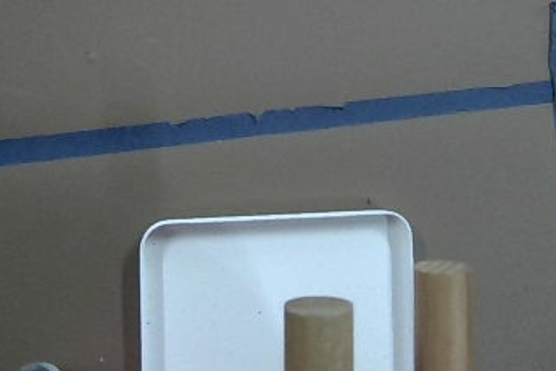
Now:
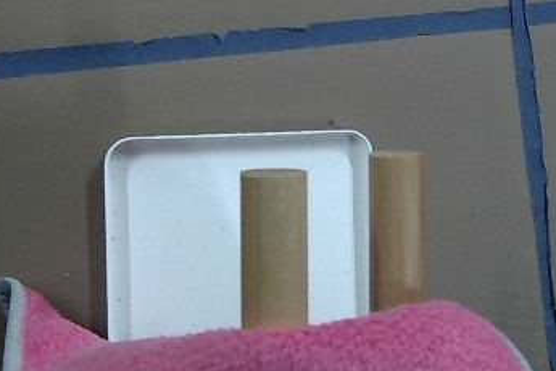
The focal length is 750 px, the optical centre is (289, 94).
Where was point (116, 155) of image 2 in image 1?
[152, 238]
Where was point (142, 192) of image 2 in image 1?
[178, 276]
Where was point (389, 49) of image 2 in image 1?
[427, 126]
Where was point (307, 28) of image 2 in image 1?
[344, 106]
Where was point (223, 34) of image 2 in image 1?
[259, 114]
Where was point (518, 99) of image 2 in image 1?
out of view
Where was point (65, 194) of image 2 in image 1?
[100, 278]
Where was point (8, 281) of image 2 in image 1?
[46, 368]
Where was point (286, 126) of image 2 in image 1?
[323, 206]
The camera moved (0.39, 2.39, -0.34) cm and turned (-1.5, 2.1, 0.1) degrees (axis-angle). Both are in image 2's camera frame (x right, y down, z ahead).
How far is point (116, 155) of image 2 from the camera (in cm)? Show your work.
In image 1: (152, 238)
Lens distortion: small
Corrected for the turn = (152, 238) rotated by (1.5, -2.1, -0.1) degrees = (124, 219)
Parallax in y = 219 - 155 = 64 px
Pixels from centre = 219 - 94 = 125 px
Depth = (focal length × move down - pixels from centre × move ahead) / parallax = (750 × 2.39 - 125 × (-0.34)) / 64 = (1792.5 - (-42.5)) / 64 = 1835 / 64 = 28.7 cm
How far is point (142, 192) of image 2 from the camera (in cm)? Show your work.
In image 1: (178, 276)
Lens distortion: small
Corrected for the turn = (178, 276) rotated by (1.5, -2.1, -0.1) degrees = (151, 257)
Parallax in y = 257 - 192 = 65 px
Pixels from centre = 257 - 94 = 163 px
Depth = (focal length × move down - pixels from centre × move ahead) / parallax = (750 × 2.39 - 163 × (-0.34)) / 65 = (1792.5 - (-55.42)) / 65 = 1847.92 / 65 = 28.4 cm
